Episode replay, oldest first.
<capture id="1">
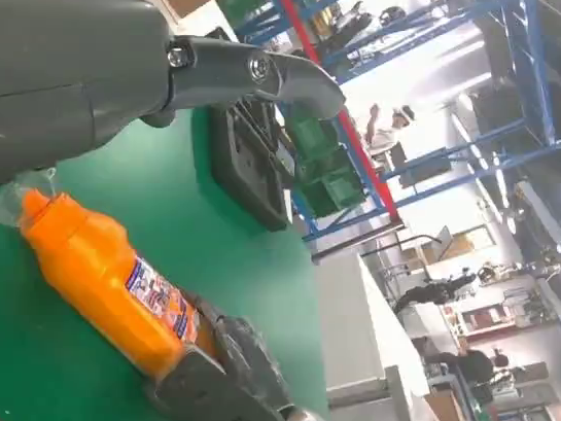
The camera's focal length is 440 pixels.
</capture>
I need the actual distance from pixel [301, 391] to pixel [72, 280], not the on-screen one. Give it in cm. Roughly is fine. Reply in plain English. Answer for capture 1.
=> 49 centimeters or so.
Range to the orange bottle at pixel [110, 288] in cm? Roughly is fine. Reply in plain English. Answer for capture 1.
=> It's about 33 centimeters away.
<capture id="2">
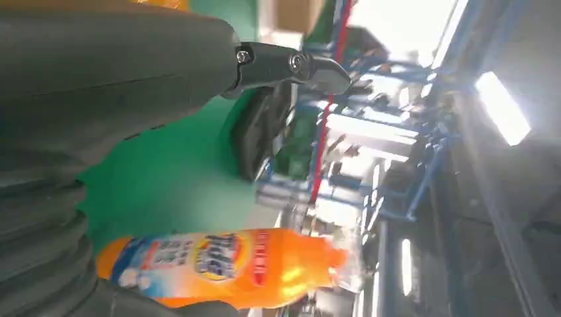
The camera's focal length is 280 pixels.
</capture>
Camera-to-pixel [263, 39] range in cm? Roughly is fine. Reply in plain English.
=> The camera is 77 centimeters from pixel [263, 39].
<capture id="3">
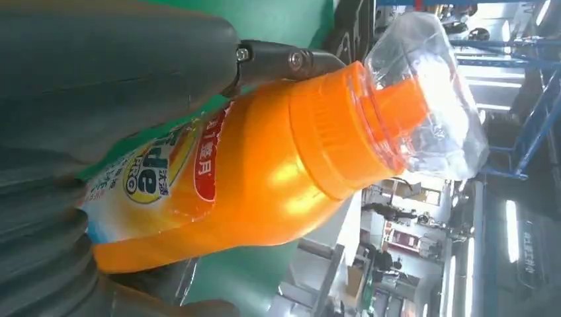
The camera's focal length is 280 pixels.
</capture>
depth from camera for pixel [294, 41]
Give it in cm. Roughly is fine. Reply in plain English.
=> 53 centimeters or so.
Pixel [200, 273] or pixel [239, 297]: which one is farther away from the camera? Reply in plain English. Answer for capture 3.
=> Pixel [239, 297] is further.
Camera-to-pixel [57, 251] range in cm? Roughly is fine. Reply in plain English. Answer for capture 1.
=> 31 centimeters from the camera.
